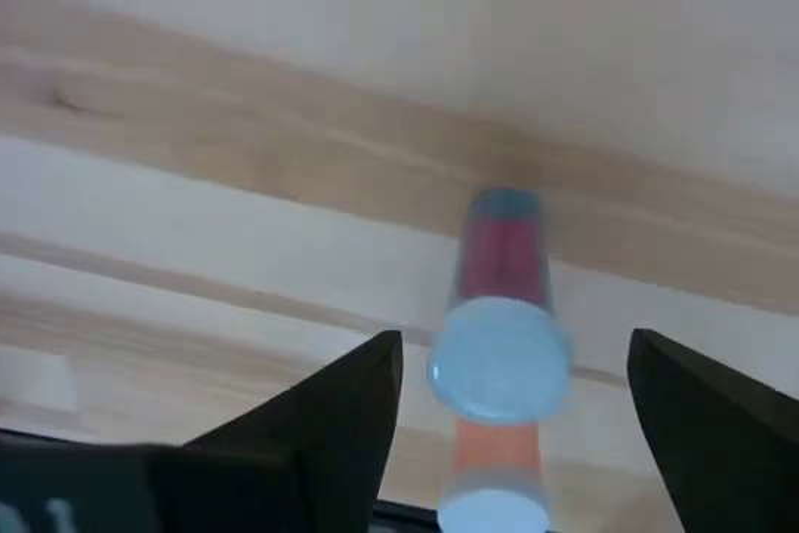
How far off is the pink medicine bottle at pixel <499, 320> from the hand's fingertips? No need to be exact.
3 cm, roughly.
